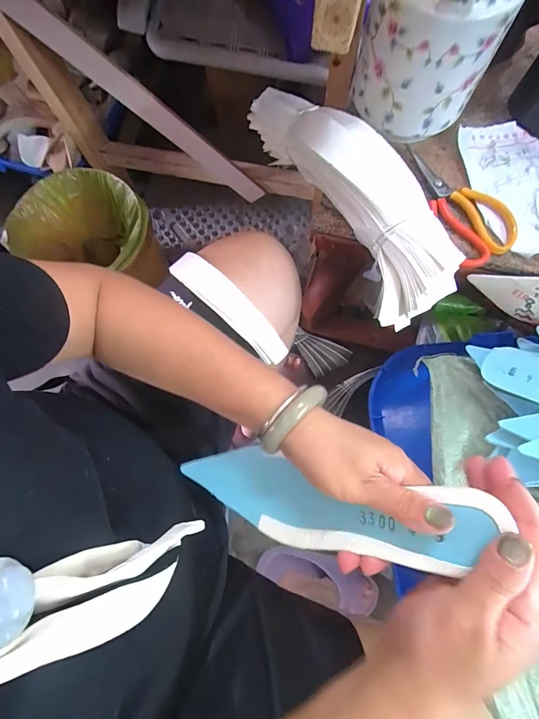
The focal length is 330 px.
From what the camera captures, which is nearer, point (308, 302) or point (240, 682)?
point (240, 682)

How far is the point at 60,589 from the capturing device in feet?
0.528

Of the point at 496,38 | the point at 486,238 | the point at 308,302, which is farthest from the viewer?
the point at 308,302

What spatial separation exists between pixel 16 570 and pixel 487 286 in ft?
1.730

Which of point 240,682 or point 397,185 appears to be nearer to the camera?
point 240,682

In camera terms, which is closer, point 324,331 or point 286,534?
point 286,534

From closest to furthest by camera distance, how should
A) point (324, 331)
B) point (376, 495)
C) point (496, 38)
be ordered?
point (376, 495), point (496, 38), point (324, 331)

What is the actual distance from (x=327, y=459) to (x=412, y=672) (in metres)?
0.129

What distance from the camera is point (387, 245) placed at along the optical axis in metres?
0.390

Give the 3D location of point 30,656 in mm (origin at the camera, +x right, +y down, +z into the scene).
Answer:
(-102, 127, 142)

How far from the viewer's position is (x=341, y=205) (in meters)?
0.416

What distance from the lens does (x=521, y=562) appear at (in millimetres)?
184

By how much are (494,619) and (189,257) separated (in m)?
0.447

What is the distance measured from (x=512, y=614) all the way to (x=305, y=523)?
14.0 cm

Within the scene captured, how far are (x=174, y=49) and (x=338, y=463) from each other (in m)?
0.957

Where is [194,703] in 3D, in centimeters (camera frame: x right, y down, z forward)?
(-6.5, 29.9, 28.9)

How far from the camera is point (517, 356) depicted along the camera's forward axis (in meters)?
0.394

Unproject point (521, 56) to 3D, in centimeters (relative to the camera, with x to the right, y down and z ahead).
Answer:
(37.5, -45.1, 49.5)

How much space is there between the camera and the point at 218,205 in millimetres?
972

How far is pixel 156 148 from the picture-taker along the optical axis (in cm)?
80.4

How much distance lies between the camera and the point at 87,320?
284mm

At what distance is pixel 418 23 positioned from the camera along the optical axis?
0.336m

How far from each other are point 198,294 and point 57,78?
646 millimetres
